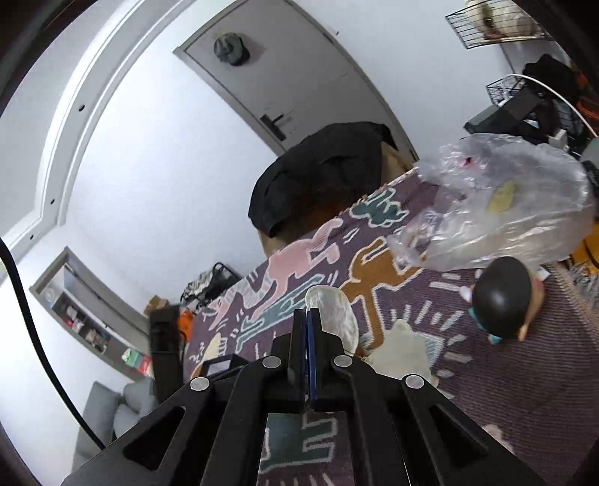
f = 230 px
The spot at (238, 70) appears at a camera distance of 114 cm.
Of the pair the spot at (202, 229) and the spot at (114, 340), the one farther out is the spot at (114, 340).
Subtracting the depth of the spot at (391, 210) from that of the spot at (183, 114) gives 89 cm.
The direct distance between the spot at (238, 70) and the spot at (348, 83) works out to 76 cm.
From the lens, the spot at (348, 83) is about 123 cm away.
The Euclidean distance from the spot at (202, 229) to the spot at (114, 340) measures 280 cm.
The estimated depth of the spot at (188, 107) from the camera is 127 cm.
